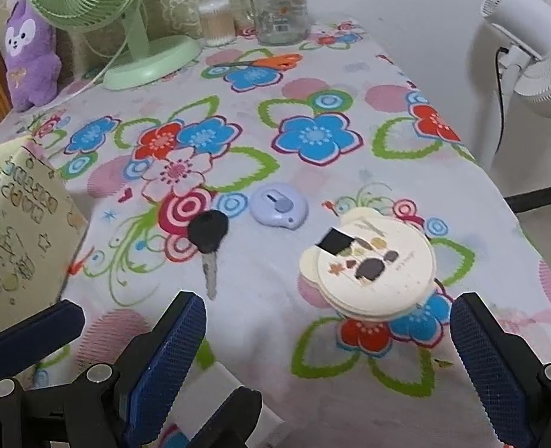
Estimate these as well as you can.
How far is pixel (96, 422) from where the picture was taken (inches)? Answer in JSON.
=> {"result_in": 2.5}
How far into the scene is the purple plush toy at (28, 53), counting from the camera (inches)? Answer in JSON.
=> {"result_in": 19.5}
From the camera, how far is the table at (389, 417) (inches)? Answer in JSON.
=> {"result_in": 6.2}
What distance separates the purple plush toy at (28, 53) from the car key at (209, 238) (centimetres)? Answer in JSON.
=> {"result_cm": 55.5}
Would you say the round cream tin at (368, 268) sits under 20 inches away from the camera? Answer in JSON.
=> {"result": true}
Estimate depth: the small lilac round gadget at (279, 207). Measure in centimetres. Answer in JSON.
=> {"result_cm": 25.4}
